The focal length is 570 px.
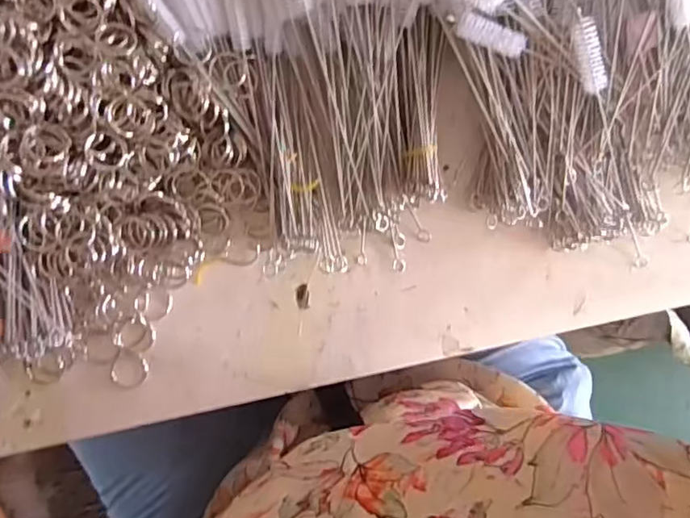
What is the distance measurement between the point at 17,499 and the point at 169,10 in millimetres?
774

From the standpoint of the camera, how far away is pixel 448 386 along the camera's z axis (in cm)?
43.2

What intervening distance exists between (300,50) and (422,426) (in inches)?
10.02

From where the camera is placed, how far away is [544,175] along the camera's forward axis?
41.9 centimetres

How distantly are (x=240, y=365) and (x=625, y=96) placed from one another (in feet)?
1.09

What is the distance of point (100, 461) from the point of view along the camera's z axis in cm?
46.5

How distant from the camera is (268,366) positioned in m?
0.41

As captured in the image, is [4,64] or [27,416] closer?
[4,64]

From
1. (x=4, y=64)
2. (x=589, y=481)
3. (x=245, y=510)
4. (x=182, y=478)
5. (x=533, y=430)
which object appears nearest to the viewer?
(x=589, y=481)

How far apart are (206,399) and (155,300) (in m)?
0.08

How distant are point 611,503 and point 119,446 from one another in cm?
36.5

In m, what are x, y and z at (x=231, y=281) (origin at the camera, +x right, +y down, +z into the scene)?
(-0.083, 0.016, 0.414)

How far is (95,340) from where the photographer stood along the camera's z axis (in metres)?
0.40

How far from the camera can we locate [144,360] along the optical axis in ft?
1.32

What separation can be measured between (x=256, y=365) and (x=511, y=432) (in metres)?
0.20

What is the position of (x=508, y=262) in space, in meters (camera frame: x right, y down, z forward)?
(0.125, 0.003, 0.441)

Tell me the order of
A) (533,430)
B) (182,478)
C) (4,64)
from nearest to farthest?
(533,430), (4,64), (182,478)

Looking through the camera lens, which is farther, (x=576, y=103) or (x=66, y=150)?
(x=576, y=103)

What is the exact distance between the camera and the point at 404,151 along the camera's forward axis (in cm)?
40.4

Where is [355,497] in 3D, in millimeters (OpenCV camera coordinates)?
(5, 117, 278)

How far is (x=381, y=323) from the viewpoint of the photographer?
0.42 meters

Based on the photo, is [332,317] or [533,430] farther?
[332,317]

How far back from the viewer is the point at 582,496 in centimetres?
23.9
